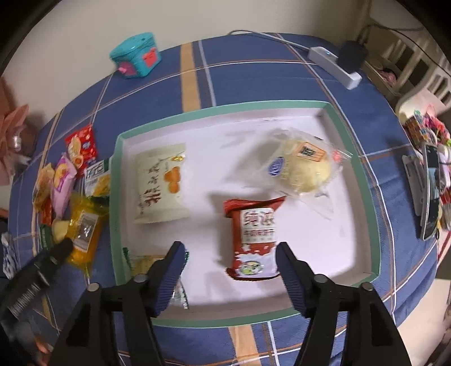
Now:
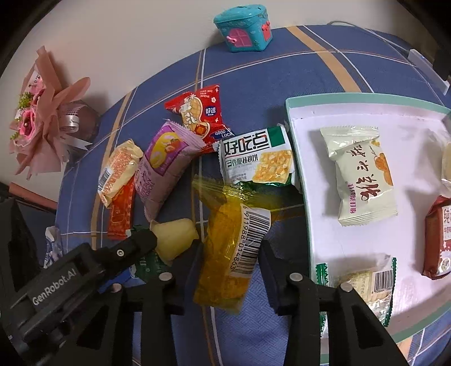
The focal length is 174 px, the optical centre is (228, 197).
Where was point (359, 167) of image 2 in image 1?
[150, 182]
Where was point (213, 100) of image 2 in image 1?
[87, 137]
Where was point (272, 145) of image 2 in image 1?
[105, 171]
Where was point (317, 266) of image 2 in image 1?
[123, 249]
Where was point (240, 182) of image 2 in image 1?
[88, 196]
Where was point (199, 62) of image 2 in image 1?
[102, 90]
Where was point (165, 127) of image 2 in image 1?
[61, 159]
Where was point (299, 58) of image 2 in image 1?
[164, 82]
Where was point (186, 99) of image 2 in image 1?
[72, 138]
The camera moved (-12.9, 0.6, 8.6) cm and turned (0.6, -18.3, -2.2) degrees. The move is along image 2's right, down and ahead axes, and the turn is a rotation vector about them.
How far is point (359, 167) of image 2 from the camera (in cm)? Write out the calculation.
Same point in image 1: (150, 182)
Lens distortion: too large to triangulate
Estimated depth: about 10.8 cm
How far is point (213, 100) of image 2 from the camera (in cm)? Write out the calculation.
Same point in image 1: (87, 137)
Lens distortion: too large to triangulate
Estimated depth: about 16.7 cm
